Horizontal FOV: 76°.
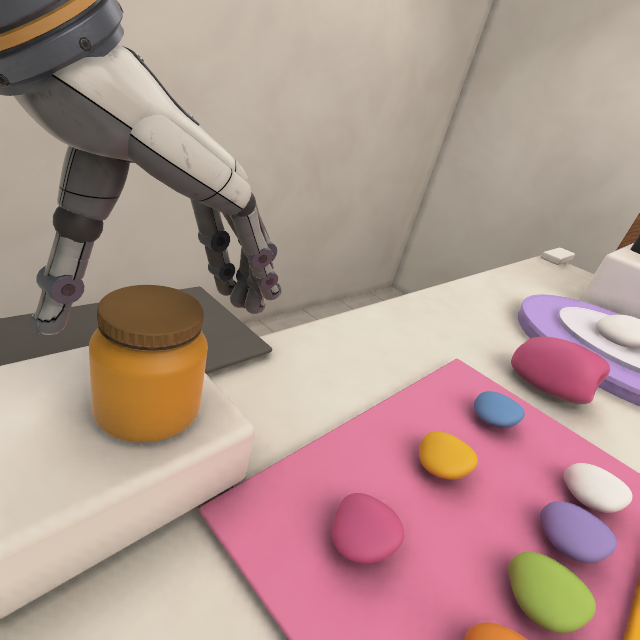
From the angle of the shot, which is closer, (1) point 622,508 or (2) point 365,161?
(1) point 622,508

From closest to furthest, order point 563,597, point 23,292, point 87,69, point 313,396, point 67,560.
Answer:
point 87,69, point 67,560, point 563,597, point 313,396, point 23,292

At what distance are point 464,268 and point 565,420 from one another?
2.00 meters

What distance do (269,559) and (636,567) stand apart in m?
0.33

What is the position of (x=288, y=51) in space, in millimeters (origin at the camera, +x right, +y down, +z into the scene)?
(-110, -936, 1424)

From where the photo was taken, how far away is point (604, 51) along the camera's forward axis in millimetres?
1794

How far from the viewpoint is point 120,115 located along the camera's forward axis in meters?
0.16

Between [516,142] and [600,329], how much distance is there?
5.563 ft

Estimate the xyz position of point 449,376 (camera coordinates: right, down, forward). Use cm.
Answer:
(18.1, 7.9, 57.2)

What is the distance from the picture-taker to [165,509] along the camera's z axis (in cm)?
29.1

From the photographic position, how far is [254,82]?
4.578ft

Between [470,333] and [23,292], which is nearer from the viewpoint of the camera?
[470,333]

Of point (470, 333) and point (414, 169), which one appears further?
point (414, 169)

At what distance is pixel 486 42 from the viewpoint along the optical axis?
2.11m

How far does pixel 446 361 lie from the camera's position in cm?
62.4

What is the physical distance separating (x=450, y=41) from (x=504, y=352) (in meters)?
1.93

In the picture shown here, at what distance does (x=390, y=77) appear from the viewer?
1.83 m

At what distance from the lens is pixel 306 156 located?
1.72 metres

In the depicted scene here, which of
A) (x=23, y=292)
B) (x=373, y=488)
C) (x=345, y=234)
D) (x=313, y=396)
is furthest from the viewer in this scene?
(x=345, y=234)

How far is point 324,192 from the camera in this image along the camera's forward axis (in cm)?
190.4

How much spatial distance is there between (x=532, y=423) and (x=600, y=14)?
214.8cm

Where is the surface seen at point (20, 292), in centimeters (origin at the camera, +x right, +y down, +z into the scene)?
(-89.2, -8.2, 121.8)

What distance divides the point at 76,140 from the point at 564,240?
2327 mm
